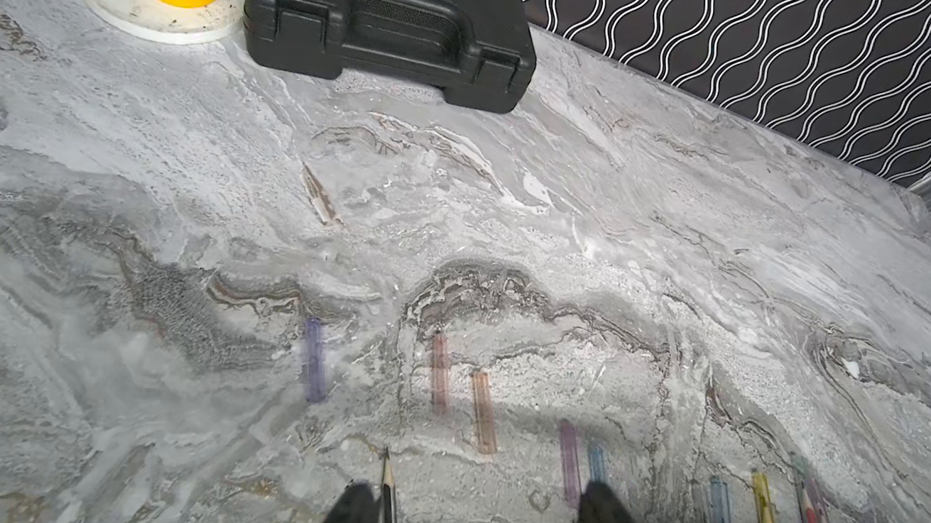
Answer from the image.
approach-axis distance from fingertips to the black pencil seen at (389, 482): 0.115 metres
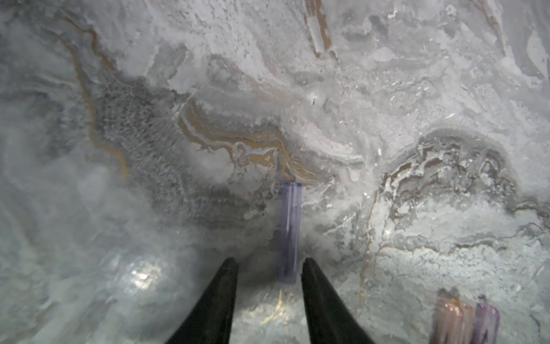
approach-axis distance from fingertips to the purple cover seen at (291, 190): 0.023 metres
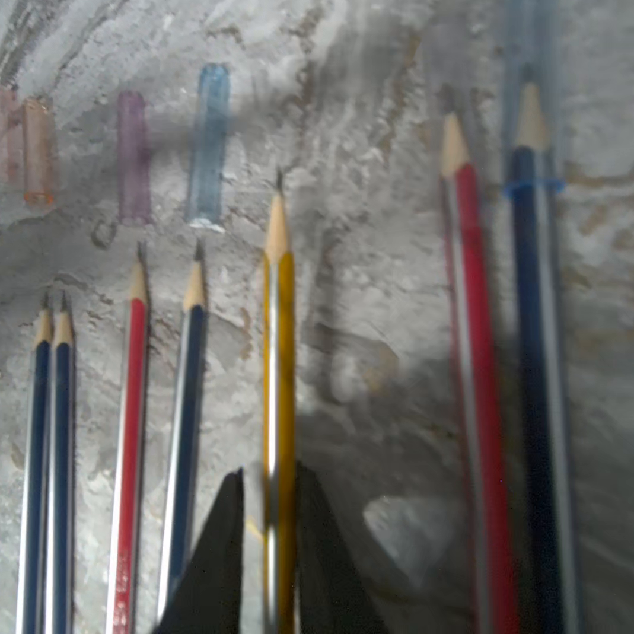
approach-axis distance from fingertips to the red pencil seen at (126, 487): 0.021 metres
